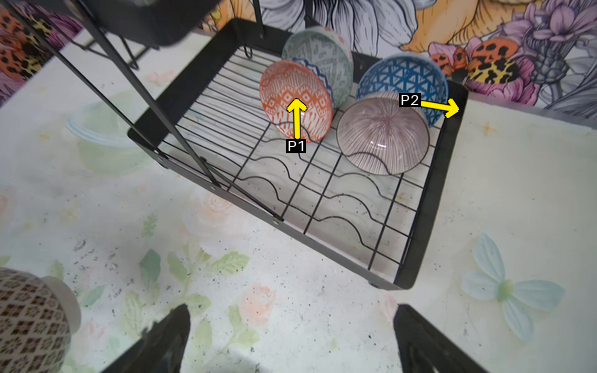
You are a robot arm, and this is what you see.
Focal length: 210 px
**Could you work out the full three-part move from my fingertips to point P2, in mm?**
right by 241mm / up by 58mm / forward by 259mm

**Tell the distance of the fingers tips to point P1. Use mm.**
approximately 315mm

